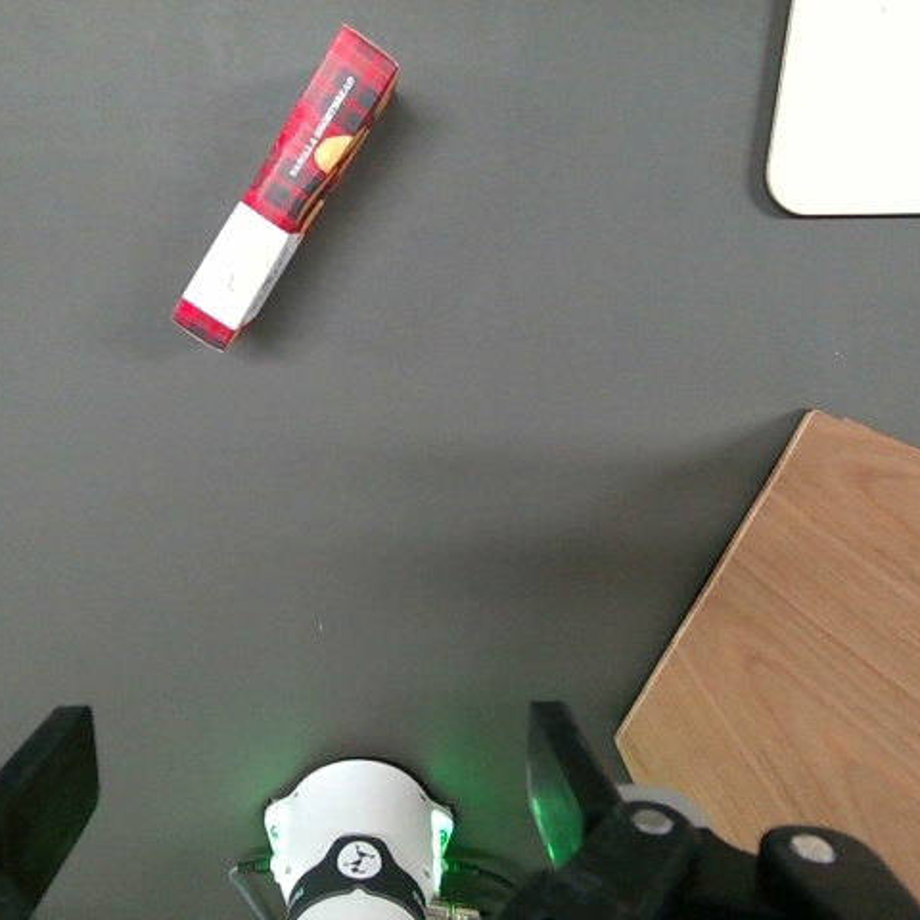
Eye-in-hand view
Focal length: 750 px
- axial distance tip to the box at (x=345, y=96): 0.330 meters
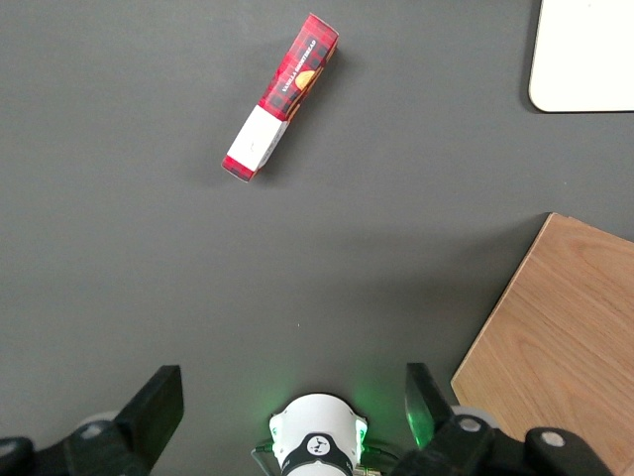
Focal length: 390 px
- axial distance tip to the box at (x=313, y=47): 0.330 meters
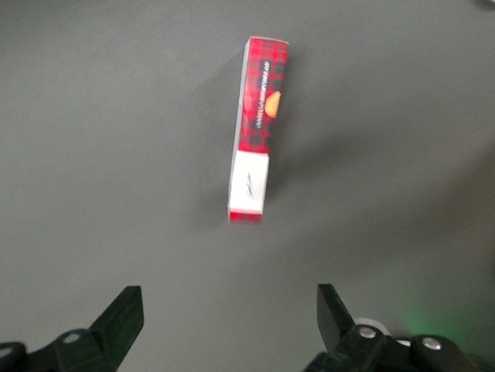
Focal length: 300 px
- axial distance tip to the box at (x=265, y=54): 0.177 meters
